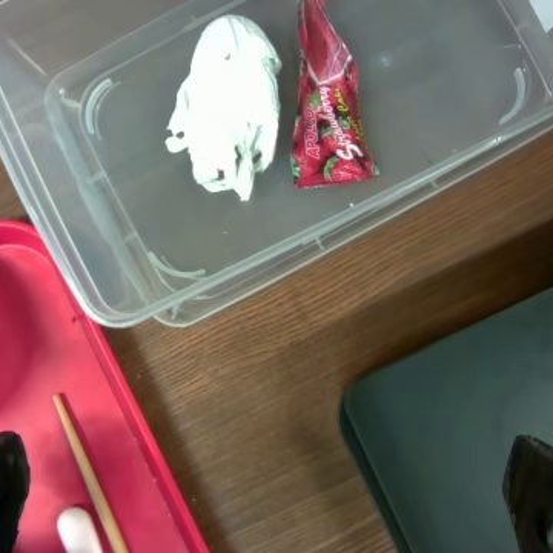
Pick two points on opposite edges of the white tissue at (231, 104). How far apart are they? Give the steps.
Physical size: about 6.2 cm
Edges: (180, 90), (277, 118)
Size in pixels = sqrt((277 - 180)^2 + (118 - 90)^2) = 101 px
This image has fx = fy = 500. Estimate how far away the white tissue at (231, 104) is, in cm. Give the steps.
Depth = focal length * physical size / size in pixels = 500 * 6.2 / 101 = 30.7 cm
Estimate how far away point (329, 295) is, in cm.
32.5
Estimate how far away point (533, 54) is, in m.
0.329
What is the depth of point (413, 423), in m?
0.317
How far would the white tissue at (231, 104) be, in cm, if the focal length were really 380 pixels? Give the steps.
Depth = focal length * physical size / size in pixels = 380 * 6.2 / 101 = 23.3 cm
